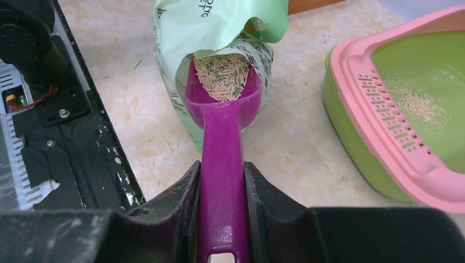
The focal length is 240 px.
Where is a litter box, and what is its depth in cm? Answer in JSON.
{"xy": [404, 142], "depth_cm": 28.5}
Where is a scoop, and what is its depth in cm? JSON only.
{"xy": [221, 118], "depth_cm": 14.9}
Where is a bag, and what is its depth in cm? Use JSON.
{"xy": [204, 28], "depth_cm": 19.7}
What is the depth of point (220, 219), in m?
0.103
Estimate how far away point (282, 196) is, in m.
0.089
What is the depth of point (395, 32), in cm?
35.4
